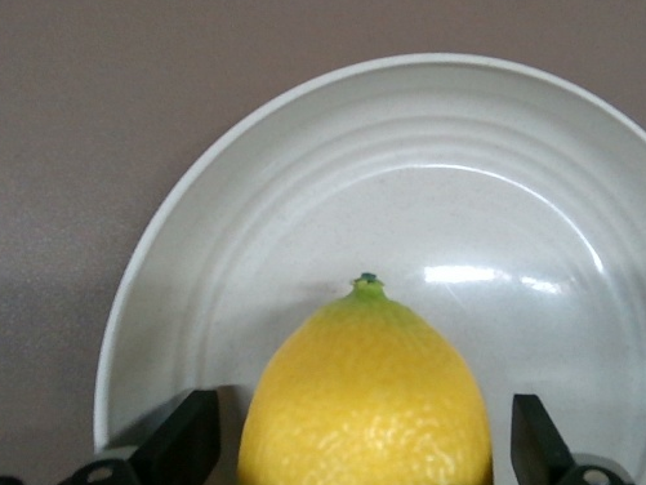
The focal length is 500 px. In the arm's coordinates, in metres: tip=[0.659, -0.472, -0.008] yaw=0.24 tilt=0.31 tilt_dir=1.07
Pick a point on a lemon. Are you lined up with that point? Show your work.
Lemon: at (365, 436)
Spot straight below the gripper: (365, 417)
Error right in the picture ≈ -0.009 m
Error up in the picture ≈ 0.010 m (measured parallel to the ground, though from here the point appears below the landing spot)
Picture right, in the arm's axes = (cos(yaw), sin(yaw)) = (cos(0.24), sin(0.24)) = (0.971, 0.238)
Picture up, in the arm's axes = (-sin(yaw), cos(yaw)) = (-0.238, 0.971)
Move = error right · picture right + error up · picture up = -0.009 · (0.971, 0.238) + 0.010 · (-0.238, 0.971) = (-0.011, 0.008) m
Target = tip + move = (0.659, -0.472) + (-0.011, 0.008) = (0.648, -0.464) m
Distance to move = √((-0.011)² + 0.008²) = 0.014 m
Lined up (within 0.02 m)? 0.014 < 0.02, so yes
